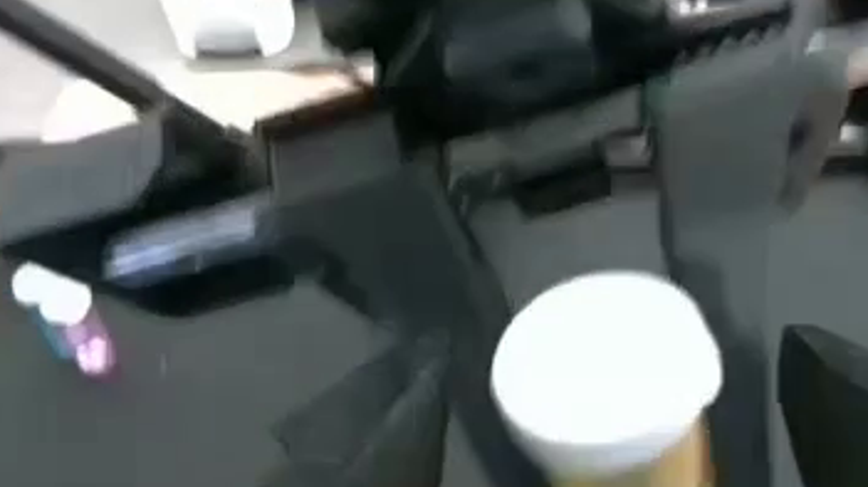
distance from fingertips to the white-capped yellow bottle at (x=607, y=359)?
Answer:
0.9 cm
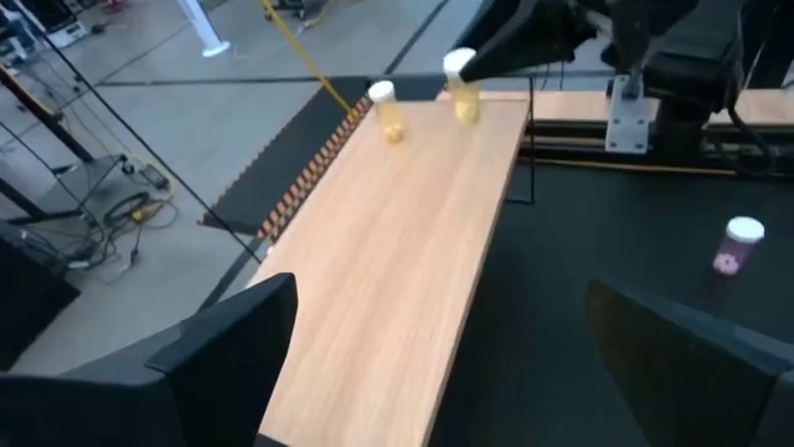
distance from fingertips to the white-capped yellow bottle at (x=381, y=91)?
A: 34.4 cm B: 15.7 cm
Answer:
A
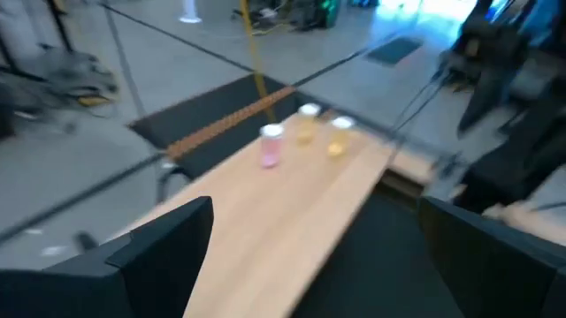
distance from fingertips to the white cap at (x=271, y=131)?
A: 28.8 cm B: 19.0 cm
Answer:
A
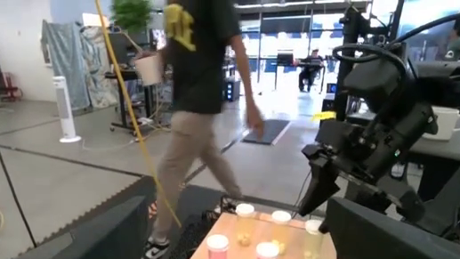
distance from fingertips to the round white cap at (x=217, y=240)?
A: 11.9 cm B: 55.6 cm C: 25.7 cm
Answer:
C
